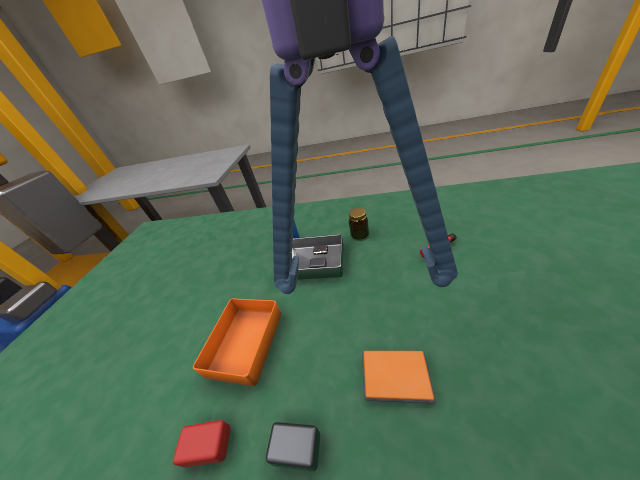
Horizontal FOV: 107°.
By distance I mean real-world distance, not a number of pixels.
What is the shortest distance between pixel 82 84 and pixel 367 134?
505.6cm

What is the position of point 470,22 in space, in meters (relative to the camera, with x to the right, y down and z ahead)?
(2.036, -2.942, 3.236)

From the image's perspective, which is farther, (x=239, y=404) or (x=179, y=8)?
(x=179, y=8)

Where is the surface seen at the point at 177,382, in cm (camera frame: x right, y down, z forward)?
(-36.0, 36.0, 60.5)

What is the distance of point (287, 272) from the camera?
0.338m

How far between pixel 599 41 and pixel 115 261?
5.892 meters

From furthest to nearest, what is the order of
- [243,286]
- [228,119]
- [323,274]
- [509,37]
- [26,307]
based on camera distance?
[228,119], [509,37], [26,307], [243,286], [323,274]

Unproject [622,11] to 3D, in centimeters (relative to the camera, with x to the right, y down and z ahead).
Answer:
(385.3, -291.0, 304.7)

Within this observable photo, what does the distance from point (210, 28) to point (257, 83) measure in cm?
89.7

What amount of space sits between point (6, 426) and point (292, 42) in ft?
3.522

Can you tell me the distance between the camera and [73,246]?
6.188ft

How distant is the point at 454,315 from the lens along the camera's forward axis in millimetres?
600

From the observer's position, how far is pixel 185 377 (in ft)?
2.005

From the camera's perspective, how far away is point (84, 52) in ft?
10.817

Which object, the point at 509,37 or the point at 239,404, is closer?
the point at 239,404

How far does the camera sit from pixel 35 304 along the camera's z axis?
1.717m

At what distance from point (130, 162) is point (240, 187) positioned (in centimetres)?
328.4

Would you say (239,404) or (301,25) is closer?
(301,25)

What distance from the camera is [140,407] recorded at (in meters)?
0.575

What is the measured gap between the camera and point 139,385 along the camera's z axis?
618mm

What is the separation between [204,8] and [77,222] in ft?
11.393

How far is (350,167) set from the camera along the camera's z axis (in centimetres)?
340.5

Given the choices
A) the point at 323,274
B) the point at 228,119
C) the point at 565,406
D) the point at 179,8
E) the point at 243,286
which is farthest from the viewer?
the point at 228,119
